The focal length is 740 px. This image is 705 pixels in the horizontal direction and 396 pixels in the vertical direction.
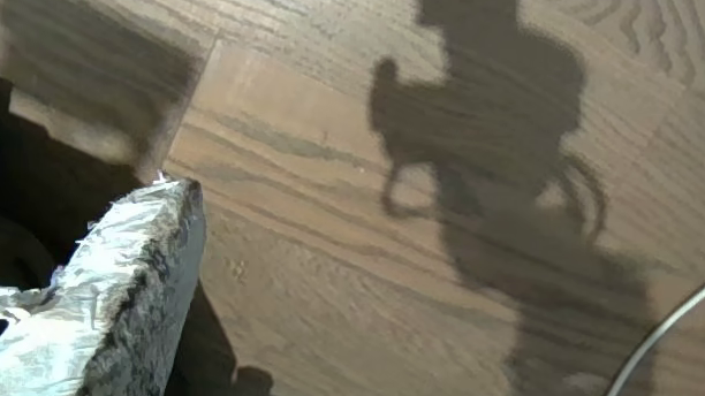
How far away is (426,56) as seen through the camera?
56.1 centimetres

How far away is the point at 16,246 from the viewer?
40.4 cm

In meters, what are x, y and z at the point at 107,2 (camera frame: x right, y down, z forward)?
(-0.172, -0.137, 0.558)

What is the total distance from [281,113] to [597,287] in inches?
11.98

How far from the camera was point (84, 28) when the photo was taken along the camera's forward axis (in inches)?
22.25

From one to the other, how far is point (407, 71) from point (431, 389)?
0.961 ft

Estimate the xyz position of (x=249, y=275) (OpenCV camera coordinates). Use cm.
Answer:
(-8.5, 6.7, 63.4)

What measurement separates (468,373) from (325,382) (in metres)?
0.13

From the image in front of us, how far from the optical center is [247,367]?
0.67 meters

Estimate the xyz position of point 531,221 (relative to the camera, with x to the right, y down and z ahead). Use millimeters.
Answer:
(149, 20, 606)

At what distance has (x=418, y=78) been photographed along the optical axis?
0.57 meters

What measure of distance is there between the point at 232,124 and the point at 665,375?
1.470 ft

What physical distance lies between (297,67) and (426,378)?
0.983 ft

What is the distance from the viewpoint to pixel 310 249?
24.52 inches

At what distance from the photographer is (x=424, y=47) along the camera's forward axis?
55.9 centimetres

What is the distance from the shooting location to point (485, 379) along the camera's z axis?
2.186 ft

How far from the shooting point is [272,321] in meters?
0.65

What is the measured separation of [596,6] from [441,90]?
0.13 meters
